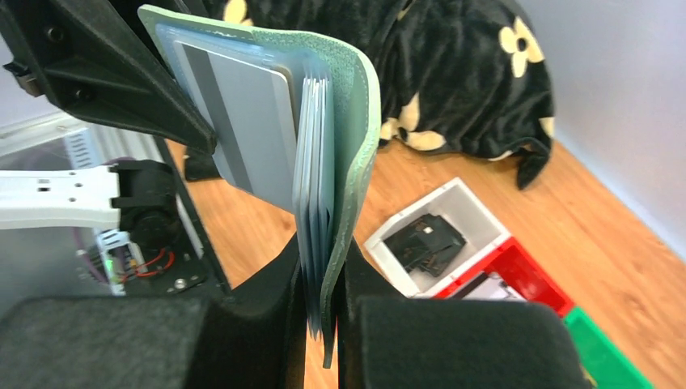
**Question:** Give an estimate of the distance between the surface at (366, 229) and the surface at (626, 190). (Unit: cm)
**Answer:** approx 52.2 cm

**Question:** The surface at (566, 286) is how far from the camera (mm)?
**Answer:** Approximately 568 mm.

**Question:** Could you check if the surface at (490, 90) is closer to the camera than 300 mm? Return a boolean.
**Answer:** false

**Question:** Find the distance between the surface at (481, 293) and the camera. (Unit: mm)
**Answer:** Looks like 517 mm.

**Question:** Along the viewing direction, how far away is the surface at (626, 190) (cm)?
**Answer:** Depth: 66.6 cm.

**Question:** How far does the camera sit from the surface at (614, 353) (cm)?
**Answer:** Maybe 44.4 cm.

